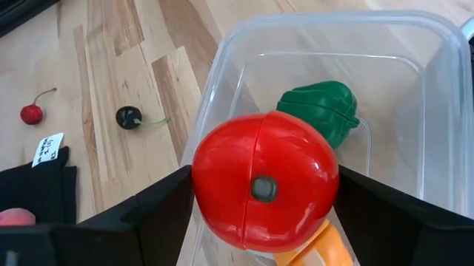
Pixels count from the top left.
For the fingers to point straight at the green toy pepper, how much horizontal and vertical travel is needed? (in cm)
right: 4.0 centimetres, up: 1.5 centimetres
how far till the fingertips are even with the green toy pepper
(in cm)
5.7 centimetres
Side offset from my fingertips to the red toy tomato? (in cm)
left: 0.3 centimetres
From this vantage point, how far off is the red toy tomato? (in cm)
8.0 centimetres
